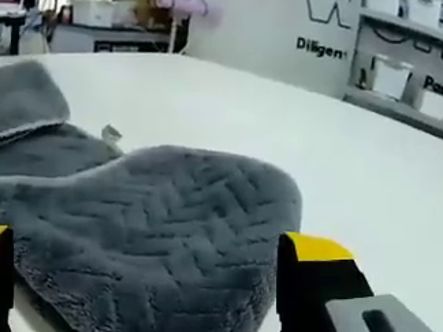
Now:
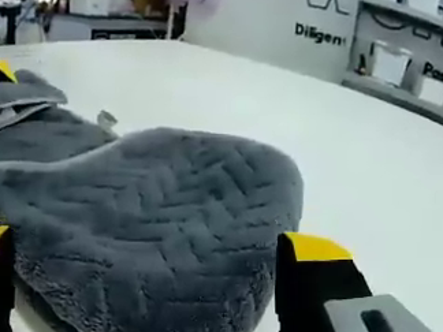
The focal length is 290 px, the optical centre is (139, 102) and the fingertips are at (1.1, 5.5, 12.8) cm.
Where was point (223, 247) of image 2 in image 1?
[226, 262]
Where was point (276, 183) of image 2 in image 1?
[277, 201]
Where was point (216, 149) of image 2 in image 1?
[219, 167]
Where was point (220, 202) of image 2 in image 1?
[223, 219]
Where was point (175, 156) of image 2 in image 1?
[178, 173]
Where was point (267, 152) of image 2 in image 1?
[268, 170]
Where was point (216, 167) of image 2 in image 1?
[219, 184]
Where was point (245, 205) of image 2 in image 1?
[247, 222]
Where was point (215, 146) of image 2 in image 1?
[217, 164]
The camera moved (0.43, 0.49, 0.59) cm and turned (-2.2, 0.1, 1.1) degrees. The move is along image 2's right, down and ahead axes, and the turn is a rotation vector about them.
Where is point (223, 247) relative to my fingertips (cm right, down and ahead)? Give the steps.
Match in image 1: (226, 262)
Lens distortion: too large to triangulate
Estimated depth ≈ 12.1 cm
Right of the camera ≈ 4.0 cm
Down from the camera ≈ 6.8 cm
Offset = (right, down, depth) - fingertips = (4.0, 6.8, 12.1) - (1.1, 5.5, 12.8) = (2.9, 1.3, -0.7) cm
Between the fingers? maybe
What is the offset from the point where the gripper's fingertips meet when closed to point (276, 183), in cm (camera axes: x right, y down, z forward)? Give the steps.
Match in image 1: (277, 201)
Lens distortion: too large to triangulate
Estimated depth ≈ 15.8 cm
Right of the camera ≈ 8.4 cm
Down from the camera ≈ 4.9 cm
Offset = (right, down, depth) - fingertips = (8.4, 4.9, 15.8) - (1.1, 5.5, 12.8) = (7.3, -0.6, 3.0) cm
Between the fingers? no
